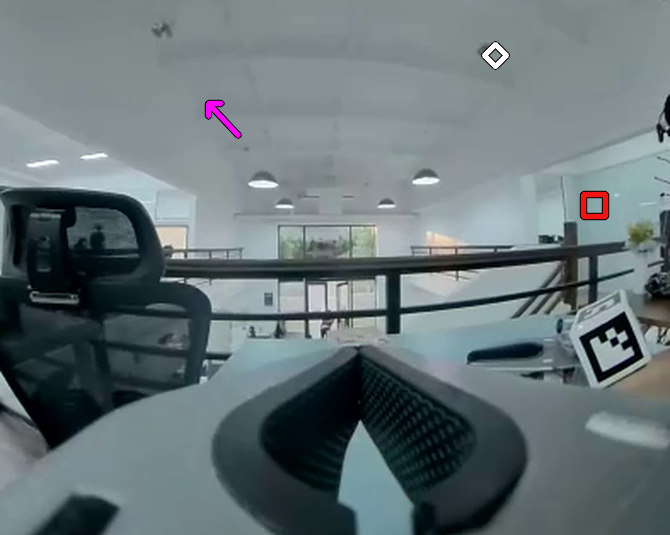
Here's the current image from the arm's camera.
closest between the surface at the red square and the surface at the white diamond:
the surface at the white diamond
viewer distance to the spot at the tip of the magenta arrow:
3.8 meters
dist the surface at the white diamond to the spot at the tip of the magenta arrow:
4.8 meters
